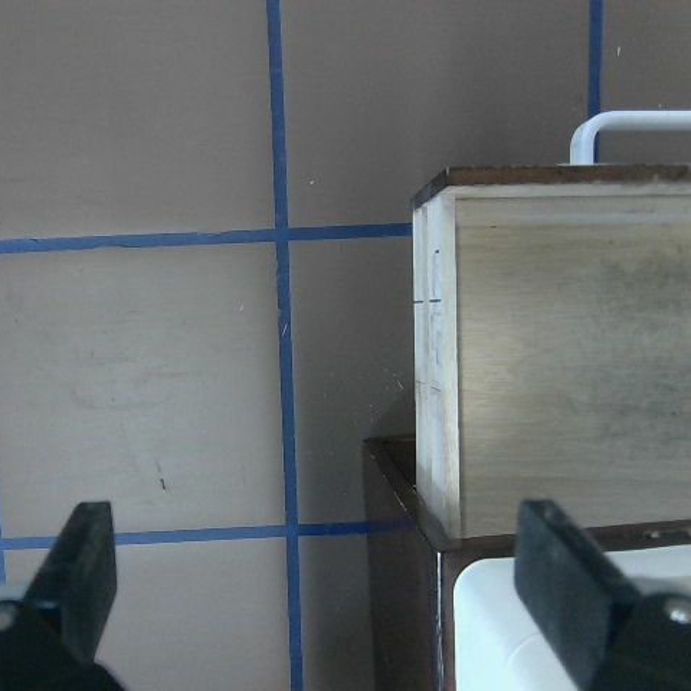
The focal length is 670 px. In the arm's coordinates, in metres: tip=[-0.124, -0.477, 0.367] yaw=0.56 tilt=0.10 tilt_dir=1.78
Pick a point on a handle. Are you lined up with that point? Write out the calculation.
Handle: pixel (637, 121)
Where the gripper would land: (276, 339)
Gap right in the picture ~ 0.195 m
Gap up in the picture ~ 0.133 m
Picture right, in the arm's axes = (cos(yaw), sin(yaw)) = (cos(0.56), sin(0.56)) = (0.847, 0.531)
Picture up, in the arm's axes = (-sin(yaw), cos(yaw)) = (-0.531, 0.847)
Move = gap right * picture right + gap up * picture up = 0.195 * (0.847, 0.531) + 0.133 * (-0.531, 0.847) = (0.095, 0.216) m
Goal = tip + move = (-0.124, -0.477) + (0.095, 0.216) = (-0.029, -0.261) m
Length of the move = sqrt(0.095**2 + 0.216**2) = 0.236 m
Lined up (within 0.02 m)? 0.236 >= 0.02, so no
